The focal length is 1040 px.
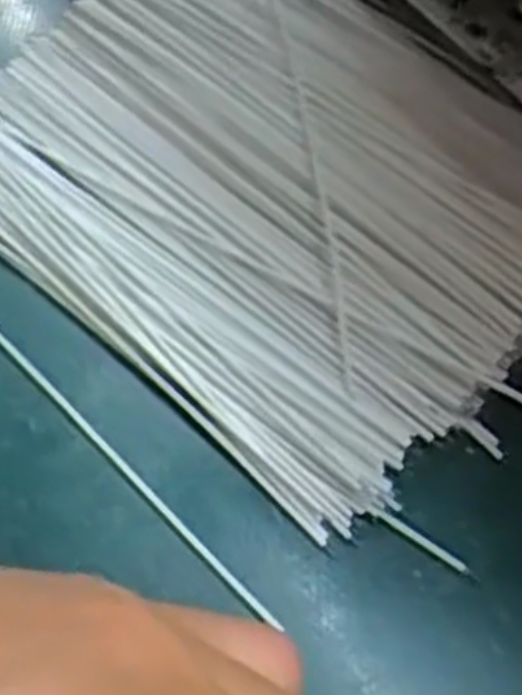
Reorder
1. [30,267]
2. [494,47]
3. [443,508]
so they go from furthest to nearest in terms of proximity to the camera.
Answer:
1. [494,47]
2. [30,267]
3. [443,508]

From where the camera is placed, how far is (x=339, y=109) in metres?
0.240

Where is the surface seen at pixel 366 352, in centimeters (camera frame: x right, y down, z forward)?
(2.2, 0.1, 21.8)

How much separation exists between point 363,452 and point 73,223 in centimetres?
8.3

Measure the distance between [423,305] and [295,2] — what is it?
0.093 meters

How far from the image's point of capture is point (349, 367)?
217 mm

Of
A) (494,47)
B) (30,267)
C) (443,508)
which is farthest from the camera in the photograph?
(494,47)

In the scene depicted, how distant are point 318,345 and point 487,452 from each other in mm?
40

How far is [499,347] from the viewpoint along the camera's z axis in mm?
216

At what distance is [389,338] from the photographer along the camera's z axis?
0.219 meters

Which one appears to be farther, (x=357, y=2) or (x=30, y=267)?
(x=357, y=2)

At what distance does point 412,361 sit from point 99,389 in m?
0.065

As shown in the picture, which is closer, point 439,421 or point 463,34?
point 439,421

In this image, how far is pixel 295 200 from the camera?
230 millimetres

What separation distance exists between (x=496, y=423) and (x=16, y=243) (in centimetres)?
11.0

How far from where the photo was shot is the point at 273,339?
8.59 inches

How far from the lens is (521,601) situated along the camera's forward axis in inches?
7.58

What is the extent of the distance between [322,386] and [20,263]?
7.1cm

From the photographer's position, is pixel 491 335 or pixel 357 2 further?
pixel 357 2

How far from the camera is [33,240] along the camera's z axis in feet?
0.752

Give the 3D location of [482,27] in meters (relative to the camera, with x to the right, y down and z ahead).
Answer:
(0.056, -0.081, 0.263)

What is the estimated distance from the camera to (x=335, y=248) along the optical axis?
0.227 m

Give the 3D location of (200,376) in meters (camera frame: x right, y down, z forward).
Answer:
(-0.012, 0.006, 0.214)
